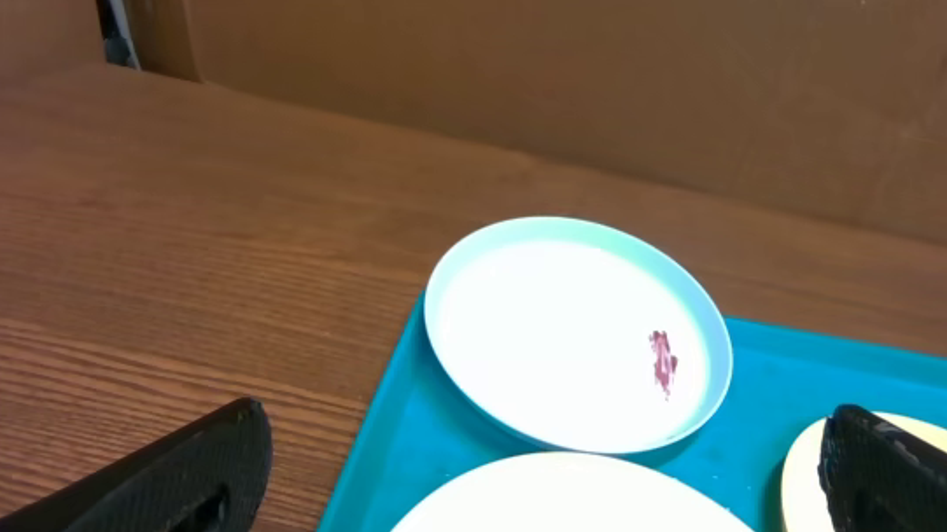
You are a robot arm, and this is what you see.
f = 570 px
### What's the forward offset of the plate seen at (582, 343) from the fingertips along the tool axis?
In the pointing direction, the distance still to close between the jaws and the plate seen at (582, 343) is 21.6 centimeters.

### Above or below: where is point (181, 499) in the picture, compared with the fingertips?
Point (181, 499) appears below the fingertips in the picture.

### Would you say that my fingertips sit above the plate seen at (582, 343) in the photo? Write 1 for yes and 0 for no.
0.

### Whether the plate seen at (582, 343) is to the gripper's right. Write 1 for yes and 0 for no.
1

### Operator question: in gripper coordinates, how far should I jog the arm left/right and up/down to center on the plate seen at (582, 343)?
The sideways and vertical offset from the gripper's axis to the plate seen at (582, 343) is 2.2 centimeters to the right and 14.7 centimeters down.

